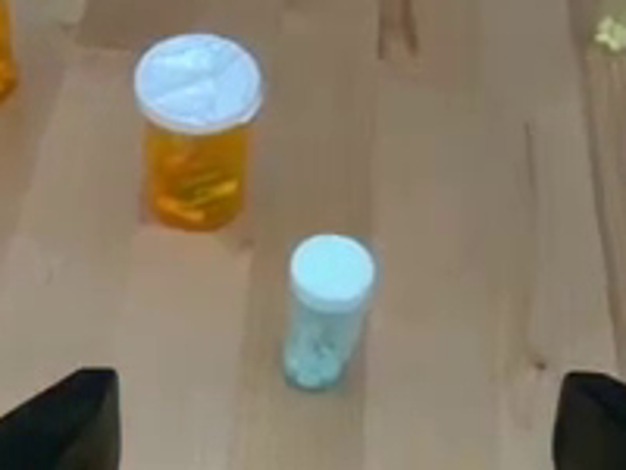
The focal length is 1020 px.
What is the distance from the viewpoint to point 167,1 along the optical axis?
0.492 meters

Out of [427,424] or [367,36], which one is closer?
[427,424]

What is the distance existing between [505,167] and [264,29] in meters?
0.133

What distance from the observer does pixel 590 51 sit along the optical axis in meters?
0.502

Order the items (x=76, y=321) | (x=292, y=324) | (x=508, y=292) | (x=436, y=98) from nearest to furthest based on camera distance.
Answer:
(x=292, y=324)
(x=76, y=321)
(x=508, y=292)
(x=436, y=98)

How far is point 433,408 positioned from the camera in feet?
1.209

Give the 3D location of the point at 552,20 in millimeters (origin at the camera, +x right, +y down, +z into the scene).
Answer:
(118, -106, 515)

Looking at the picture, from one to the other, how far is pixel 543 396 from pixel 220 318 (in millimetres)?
122

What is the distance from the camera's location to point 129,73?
1.504ft

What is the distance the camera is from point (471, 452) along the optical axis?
35.9cm

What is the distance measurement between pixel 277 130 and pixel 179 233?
7.2 centimetres

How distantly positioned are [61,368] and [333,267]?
11.0cm

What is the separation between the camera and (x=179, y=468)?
0.343m

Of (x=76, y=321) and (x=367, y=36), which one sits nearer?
(x=76, y=321)

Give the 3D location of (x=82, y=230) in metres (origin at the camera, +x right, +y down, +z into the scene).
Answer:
(-0.092, -0.002, 0.400)

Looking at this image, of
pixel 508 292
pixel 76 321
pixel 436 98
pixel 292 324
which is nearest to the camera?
pixel 292 324

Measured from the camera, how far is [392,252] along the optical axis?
0.411 meters

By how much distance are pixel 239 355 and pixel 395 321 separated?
62 millimetres

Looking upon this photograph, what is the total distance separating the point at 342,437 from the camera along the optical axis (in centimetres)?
35.7

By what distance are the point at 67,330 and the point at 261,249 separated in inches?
3.29

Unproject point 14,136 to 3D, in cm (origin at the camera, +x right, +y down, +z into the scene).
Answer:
(-12.9, -4.2, 42.8)

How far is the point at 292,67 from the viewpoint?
473 mm
